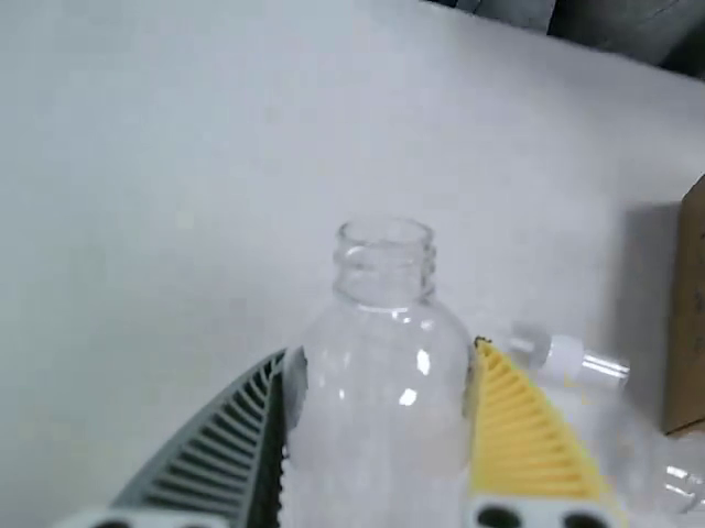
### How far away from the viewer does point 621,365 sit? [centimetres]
~24.6 cm.

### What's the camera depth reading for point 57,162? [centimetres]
~29.9 cm.

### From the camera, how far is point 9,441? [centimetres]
~22.9 cm.

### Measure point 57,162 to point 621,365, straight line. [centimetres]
~33.3 cm.

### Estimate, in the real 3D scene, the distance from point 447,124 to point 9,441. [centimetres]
~29.5 cm.

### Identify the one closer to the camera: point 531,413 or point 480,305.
Point 531,413.

